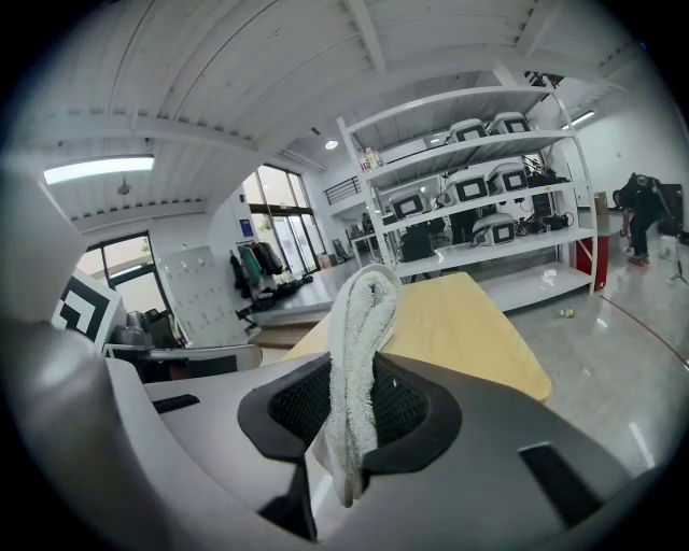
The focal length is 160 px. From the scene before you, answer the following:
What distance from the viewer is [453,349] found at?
0.273 meters

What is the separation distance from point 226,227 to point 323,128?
492.3cm

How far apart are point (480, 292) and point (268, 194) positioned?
614.1 centimetres

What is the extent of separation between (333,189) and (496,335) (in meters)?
8.787

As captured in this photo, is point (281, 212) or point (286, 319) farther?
point (281, 212)

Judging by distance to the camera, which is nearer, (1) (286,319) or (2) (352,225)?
(1) (286,319)

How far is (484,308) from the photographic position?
1.128 ft

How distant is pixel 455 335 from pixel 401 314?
7.68 inches

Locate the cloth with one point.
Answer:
(357, 344)

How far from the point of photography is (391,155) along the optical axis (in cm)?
602.3

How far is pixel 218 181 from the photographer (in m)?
2.031

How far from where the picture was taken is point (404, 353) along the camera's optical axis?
32.0 centimetres

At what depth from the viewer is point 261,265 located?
333.0 centimetres

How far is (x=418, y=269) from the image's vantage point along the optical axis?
1.196m

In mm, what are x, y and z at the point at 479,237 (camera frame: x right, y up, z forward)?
(1051, 310, 1137)

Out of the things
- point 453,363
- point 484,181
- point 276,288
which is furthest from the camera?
point 276,288

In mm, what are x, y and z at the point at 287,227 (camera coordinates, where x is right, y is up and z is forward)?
(-2282, 1661, 5419)

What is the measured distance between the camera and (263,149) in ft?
5.900
